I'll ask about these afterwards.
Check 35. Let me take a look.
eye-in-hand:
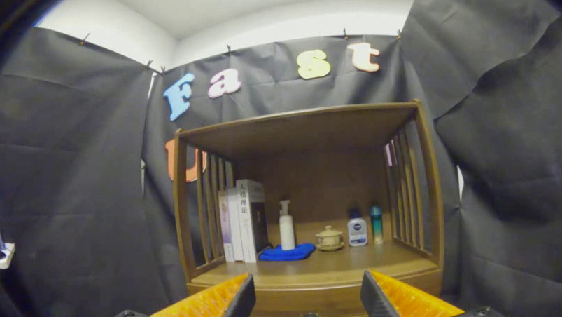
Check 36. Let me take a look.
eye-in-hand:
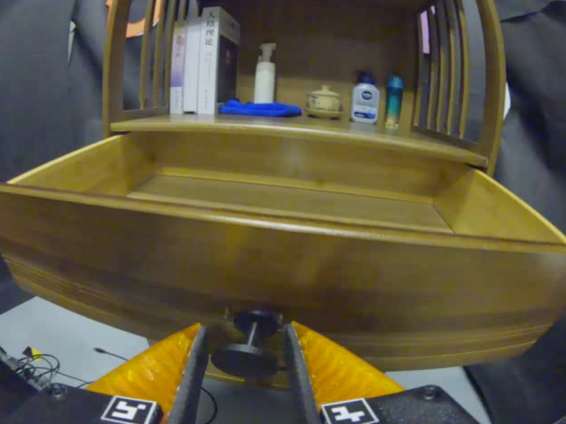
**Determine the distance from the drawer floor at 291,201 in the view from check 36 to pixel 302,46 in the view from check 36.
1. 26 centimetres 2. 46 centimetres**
2

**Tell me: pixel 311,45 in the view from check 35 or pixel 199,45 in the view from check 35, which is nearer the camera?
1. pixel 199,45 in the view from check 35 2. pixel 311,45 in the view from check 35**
2

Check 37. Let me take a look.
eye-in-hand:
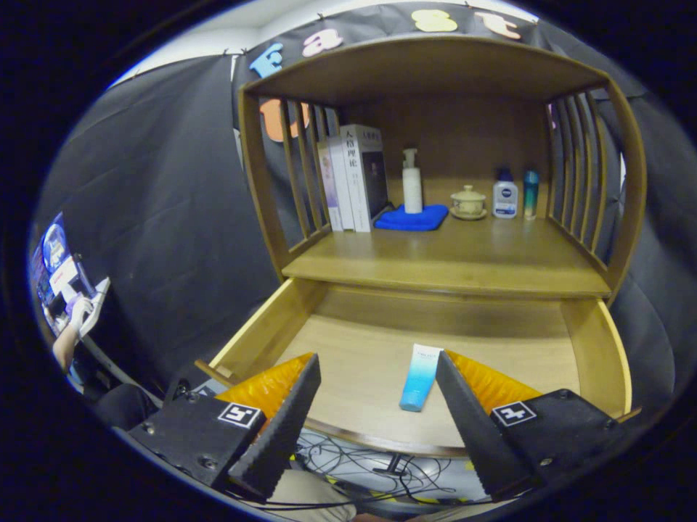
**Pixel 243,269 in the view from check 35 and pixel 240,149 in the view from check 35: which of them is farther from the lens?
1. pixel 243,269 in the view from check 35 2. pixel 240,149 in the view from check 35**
2

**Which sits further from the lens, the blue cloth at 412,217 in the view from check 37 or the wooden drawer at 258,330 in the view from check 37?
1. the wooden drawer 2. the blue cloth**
2

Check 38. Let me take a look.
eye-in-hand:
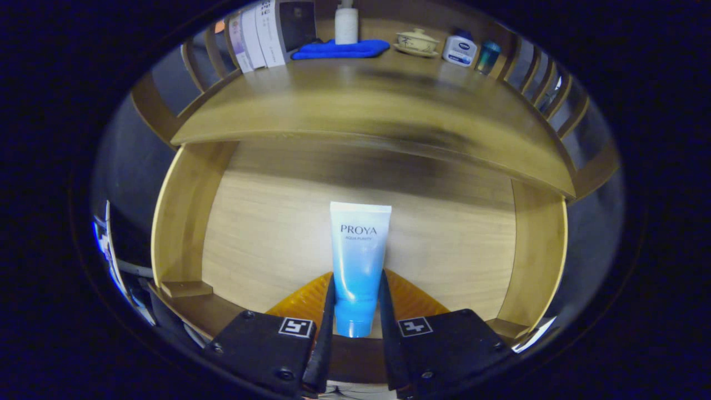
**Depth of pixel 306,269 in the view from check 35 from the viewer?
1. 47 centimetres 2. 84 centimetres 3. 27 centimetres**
1

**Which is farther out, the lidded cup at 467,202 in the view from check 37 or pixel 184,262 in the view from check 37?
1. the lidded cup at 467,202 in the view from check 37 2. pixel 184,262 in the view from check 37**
2

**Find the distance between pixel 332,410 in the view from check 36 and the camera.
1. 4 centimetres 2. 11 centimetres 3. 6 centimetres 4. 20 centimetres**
3

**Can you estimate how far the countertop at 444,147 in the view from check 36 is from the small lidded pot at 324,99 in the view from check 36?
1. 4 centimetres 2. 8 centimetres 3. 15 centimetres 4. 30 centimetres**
4

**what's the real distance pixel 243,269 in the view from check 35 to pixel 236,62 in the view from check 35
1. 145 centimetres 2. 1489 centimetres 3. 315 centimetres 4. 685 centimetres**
1

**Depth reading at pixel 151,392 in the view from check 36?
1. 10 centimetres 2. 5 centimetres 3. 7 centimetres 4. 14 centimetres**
3

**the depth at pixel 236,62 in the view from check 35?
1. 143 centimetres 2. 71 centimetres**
1

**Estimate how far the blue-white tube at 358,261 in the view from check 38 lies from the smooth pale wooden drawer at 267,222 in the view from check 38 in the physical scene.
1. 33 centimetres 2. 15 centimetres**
2

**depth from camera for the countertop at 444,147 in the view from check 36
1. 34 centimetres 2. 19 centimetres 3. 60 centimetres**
1

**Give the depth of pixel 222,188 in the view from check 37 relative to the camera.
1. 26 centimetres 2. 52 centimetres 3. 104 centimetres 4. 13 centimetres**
3

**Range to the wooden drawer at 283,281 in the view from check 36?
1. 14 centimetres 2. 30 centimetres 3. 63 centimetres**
1

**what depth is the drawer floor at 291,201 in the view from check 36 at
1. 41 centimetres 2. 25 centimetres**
1

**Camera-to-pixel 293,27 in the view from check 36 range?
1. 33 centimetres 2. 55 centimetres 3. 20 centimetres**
2

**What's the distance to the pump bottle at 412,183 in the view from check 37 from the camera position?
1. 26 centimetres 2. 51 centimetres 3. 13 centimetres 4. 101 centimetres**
2

